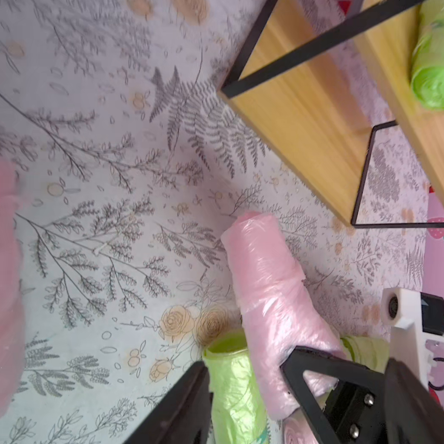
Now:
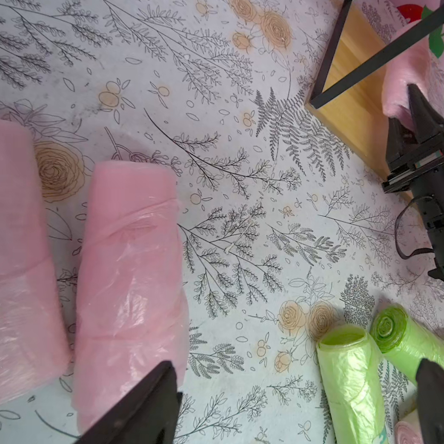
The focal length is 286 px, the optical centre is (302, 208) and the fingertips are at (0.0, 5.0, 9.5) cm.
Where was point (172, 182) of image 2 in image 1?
[15, 171]
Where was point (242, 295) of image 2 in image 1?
[114, 301]
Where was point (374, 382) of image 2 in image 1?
[257, 389]
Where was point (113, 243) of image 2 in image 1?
out of view
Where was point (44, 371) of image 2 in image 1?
out of view
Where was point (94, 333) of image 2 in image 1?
out of view
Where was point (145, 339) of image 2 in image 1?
out of view
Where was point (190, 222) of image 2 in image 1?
[44, 217]
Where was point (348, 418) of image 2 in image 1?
[226, 425]
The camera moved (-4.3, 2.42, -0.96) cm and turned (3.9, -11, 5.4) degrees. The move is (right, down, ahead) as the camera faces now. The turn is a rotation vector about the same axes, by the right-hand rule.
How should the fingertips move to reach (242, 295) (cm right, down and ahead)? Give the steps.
In image 1: (114, 301)
Lens distortion: small
With the camera's turn undone = (114, 301) rotated by (-3.9, 11, -5.4) degrees = (190, 327)
Disparity in x = 190 - 242 = -52 px
Pixels from centre = 190 - 302 = -112 px
Depth = (focal length · move right - pixels from centre · move ahead) / disparity = (286 · (-4.3) - (-112) · (-0.96)) / (-52) = (-1229.8 - 107.52) / (-52) = -1337.32 / (-52) = 25.7 cm
Right of the camera ≈ -5.4 cm
Down from the camera ≈ 7.3 cm
Offset = (right, down, depth) - fingertips = (-5.4, 7.3, 25.7) - (0.0, 5.0, 9.5) = (-5.4, 2.3, 16.2) cm
Between the fingers? no
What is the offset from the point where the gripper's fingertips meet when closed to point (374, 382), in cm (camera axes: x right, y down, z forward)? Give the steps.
In image 1: (257, 389)
Lens distortion: small
With the camera's turn undone = (257, 389) rotated by (-3.9, 11, -5.4) degrees = (330, 417)
Disparity in x = 330 - 374 = -44 px
Pixels from centre = 330 - 302 = 28 px
Depth = (focal length · move right - pixels from centre · move ahead) / disparity = (286 · (-4.3) - 28 · (-0.96)) / (-44) = (-1229.8 - (-26.88)) / (-44) = -1202.92 / (-44) = 27.3 cm
Right of the camera ≈ 6.9 cm
Down from the camera ≈ 15.5 cm
Offset = (right, down, depth) - fingertips = (6.9, 15.5, 27.3) - (0.0, 5.0, 9.5) = (6.9, 10.5, 17.8) cm
Between the fingers? no
